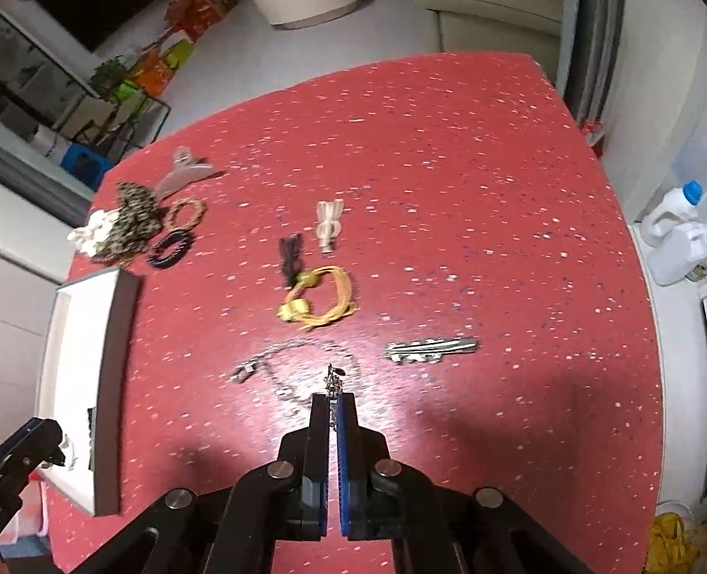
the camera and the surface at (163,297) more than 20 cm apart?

Yes.

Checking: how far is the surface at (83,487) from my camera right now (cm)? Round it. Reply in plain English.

Along the camera's viewing axis, the surface at (83,487) is 25 cm out.

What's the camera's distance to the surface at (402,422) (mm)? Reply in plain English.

The surface at (402,422) appears at a camera distance of 211 mm.

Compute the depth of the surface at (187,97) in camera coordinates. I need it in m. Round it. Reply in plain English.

The surface at (187,97) lies at roughly 1.72 m from the camera.

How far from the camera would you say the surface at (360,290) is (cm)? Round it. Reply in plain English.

Relative to the camera, the surface at (360,290) sits at a depth of 26 cm.

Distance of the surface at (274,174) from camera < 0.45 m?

Yes.

